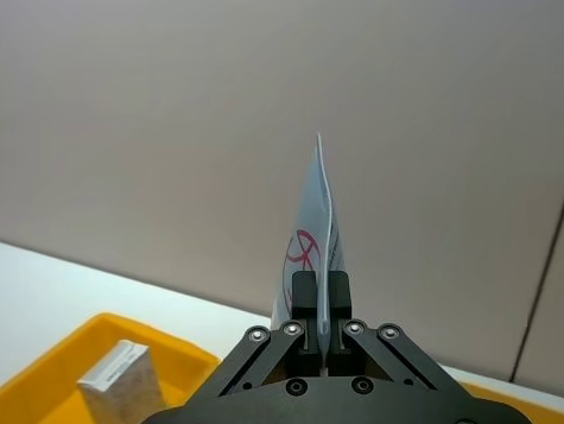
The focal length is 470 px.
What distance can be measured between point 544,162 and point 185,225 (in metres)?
0.437

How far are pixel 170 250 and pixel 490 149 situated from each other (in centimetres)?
45.2

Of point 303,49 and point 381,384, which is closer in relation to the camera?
point 381,384

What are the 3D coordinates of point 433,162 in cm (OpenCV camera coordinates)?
(14.9, -4.9, 45.2)

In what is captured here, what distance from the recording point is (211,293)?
689 mm

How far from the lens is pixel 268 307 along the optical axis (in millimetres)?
653

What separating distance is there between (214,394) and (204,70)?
0.438 meters

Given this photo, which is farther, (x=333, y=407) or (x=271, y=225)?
(x=271, y=225)

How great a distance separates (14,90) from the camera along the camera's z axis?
2.142ft

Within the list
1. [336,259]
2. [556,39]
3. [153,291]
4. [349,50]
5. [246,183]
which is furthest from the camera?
[153,291]

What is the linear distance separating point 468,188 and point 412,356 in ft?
1.143

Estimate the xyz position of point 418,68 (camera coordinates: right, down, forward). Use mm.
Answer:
(123, -129, 419)

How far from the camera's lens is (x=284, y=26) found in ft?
1.494

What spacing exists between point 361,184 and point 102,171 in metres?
0.371

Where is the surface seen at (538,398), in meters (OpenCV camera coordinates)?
(0.292, 0.213, 0.508)

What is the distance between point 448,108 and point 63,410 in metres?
0.515

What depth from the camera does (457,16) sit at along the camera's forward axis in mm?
388

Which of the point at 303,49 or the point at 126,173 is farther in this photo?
the point at 126,173

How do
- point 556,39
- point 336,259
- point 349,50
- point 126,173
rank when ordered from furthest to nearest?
1. point 126,173
2. point 349,50
3. point 556,39
4. point 336,259

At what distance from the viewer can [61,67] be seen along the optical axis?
23.53 inches

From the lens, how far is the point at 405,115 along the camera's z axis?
17.44 inches

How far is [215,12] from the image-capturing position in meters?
0.478

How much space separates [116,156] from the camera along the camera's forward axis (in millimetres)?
631
